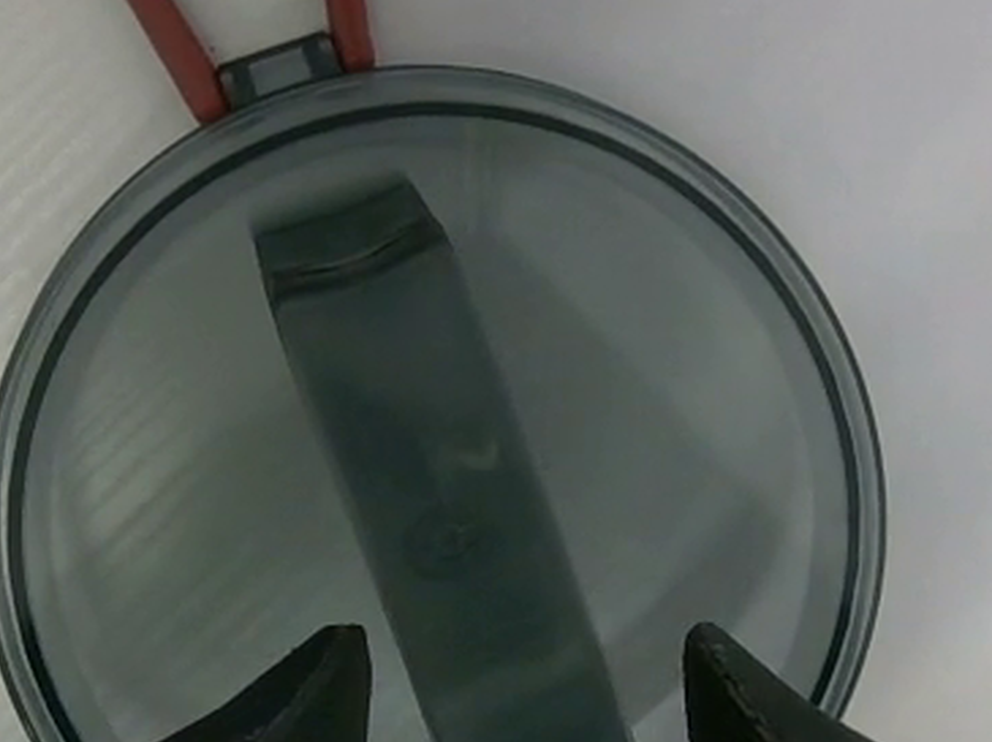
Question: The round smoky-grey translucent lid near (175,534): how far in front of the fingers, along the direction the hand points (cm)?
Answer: Around 3.0 cm to go.

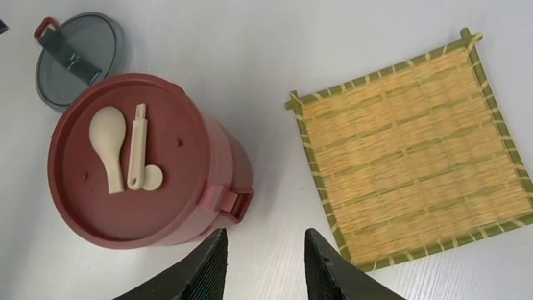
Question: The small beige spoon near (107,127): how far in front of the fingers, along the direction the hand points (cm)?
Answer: Around 15.6 cm to go.

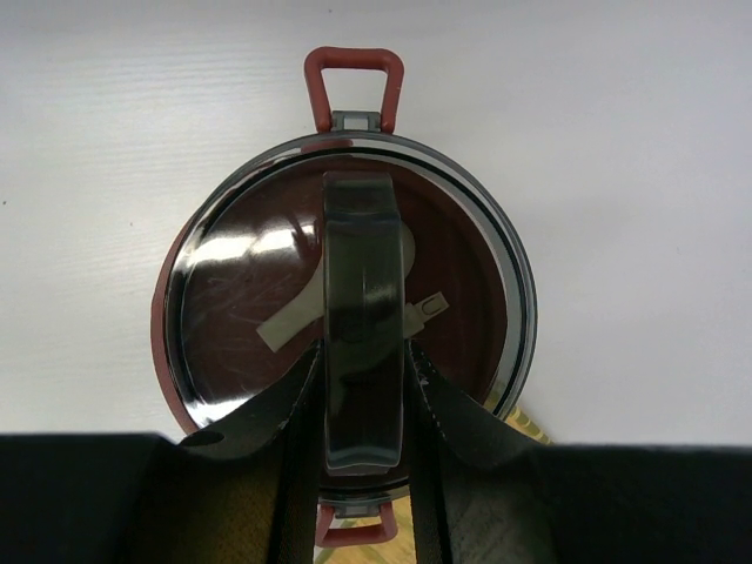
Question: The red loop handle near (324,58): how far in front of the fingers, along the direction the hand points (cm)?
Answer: Around 9.9 cm to go.

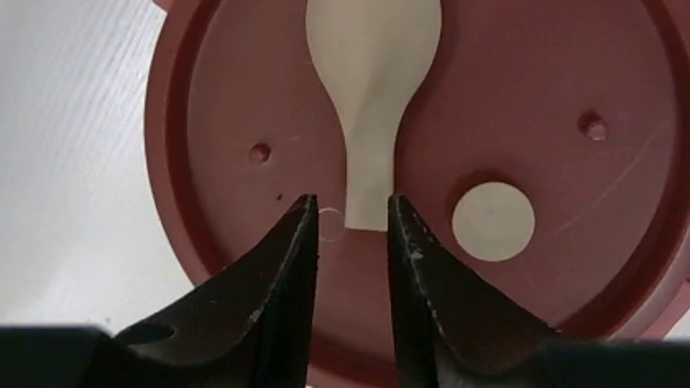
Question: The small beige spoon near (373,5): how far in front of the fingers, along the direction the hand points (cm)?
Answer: Around 4.2 cm to go.

